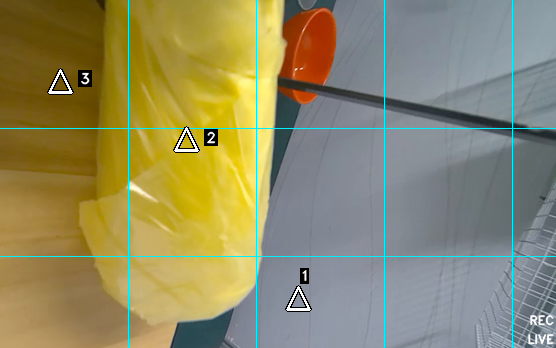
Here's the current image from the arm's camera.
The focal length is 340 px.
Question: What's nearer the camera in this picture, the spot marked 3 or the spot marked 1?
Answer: spot marked 3

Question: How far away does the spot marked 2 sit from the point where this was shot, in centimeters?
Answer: 7.3

